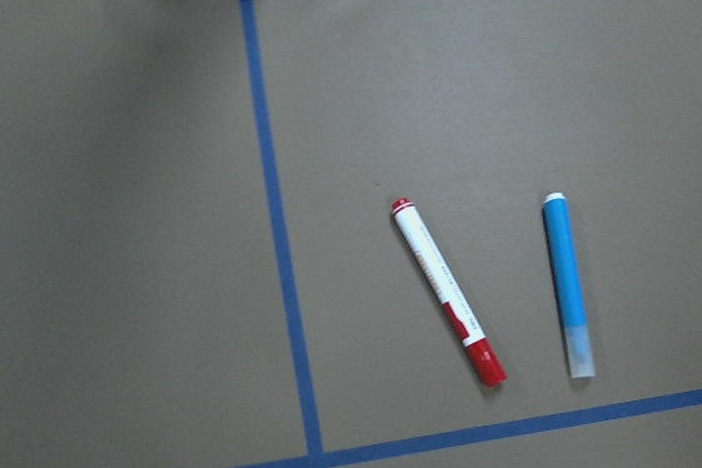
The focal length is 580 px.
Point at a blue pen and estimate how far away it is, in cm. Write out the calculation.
Location: (554, 208)
Edge pixels: (553, 193), (583, 377)
Size in the image = √((583 − 553)² + (377 − 193)²) = 186 px
True size ≈ 12.9 cm
Distance = focal length × true size / size in the image = 580 × 12.9 / 186 = 40.2 cm
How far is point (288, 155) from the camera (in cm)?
41.5
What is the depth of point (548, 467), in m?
0.375
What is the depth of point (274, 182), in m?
0.408
